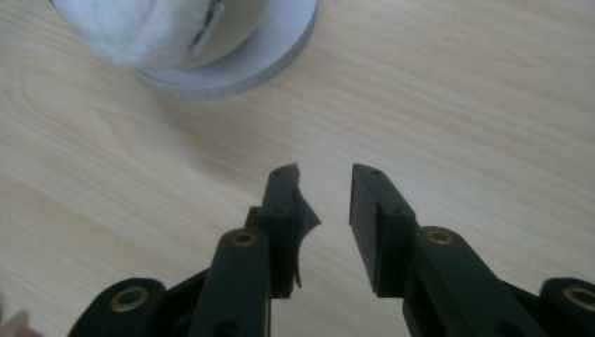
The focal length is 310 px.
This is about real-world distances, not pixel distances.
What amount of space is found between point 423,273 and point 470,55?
21.3 centimetres

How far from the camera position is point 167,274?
19.4 centimetres

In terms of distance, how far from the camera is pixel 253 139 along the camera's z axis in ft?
0.700

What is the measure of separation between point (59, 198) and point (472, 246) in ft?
0.906

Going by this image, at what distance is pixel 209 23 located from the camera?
0.126m

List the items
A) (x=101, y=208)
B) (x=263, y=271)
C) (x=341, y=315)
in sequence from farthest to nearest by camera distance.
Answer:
1. (x=101, y=208)
2. (x=341, y=315)
3. (x=263, y=271)

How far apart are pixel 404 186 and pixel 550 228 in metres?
0.092

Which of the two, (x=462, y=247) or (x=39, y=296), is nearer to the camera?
(x=462, y=247)

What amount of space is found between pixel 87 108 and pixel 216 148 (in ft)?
0.345

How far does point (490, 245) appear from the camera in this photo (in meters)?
0.189

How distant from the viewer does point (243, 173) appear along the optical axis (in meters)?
0.208

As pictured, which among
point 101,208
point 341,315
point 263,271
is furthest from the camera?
point 101,208

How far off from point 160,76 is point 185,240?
11.6 cm

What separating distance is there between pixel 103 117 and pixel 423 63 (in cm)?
23.8

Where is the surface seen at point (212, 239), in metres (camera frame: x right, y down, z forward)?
(-0.055, 0.046, 0.198)

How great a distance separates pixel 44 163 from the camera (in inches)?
8.54

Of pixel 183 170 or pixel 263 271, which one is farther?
pixel 183 170

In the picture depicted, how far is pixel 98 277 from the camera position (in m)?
0.196

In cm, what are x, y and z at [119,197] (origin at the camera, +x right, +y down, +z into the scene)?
(-12.1, 2.0, 20.8)

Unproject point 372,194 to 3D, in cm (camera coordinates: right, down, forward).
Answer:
(2.1, 0.7, 8.4)

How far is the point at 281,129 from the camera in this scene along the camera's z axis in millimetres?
214

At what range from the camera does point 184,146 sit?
215mm

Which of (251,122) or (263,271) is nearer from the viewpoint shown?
(263,271)
